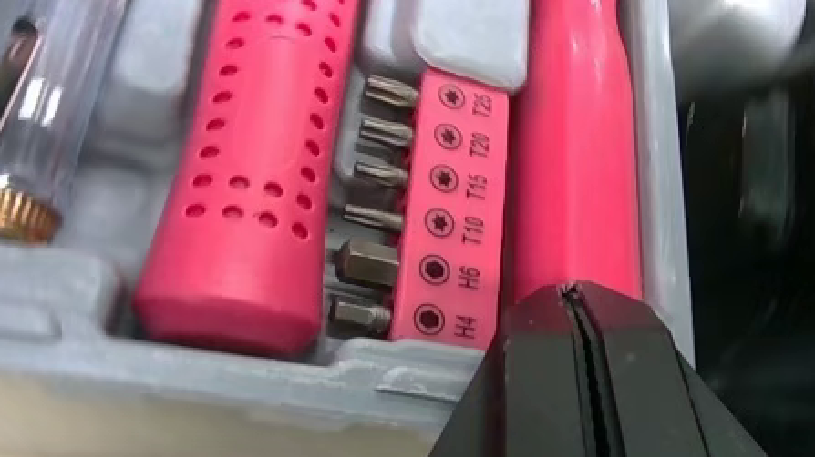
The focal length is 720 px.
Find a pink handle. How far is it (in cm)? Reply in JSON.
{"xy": [571, 102], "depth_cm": 11.2}
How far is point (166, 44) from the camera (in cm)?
10.2
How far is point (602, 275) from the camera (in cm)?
10.3
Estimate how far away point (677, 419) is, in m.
0.064
